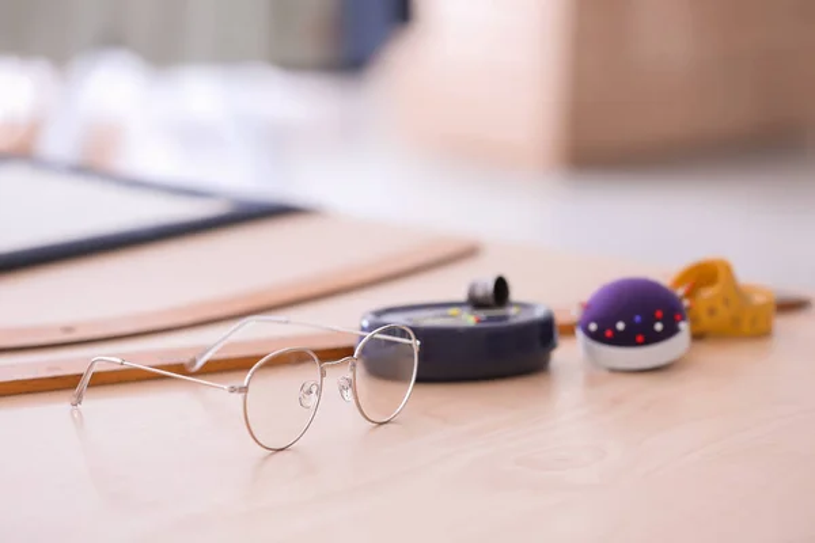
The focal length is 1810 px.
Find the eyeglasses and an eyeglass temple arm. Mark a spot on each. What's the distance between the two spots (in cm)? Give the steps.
Eyeglasses: pixel (304, 378), depth ≈ 82.3 cm
Eyeglass temple arm: pixel (277, 321), depth ≈ 86.1 cm
Difference in the image plane ≈ 2.9 cm
Depth difference = 86.1 - 82.3 = 3.8 cm
Distance = sqrt(difference in the image plane^2 + depth difference^2) = sqrt(2.9^2 + 3.8^2) = 4.8 cm
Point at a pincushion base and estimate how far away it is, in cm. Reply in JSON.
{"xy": [635, 353], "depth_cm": 91.2}
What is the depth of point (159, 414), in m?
0.846
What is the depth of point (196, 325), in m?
1.021
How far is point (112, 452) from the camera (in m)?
0.795
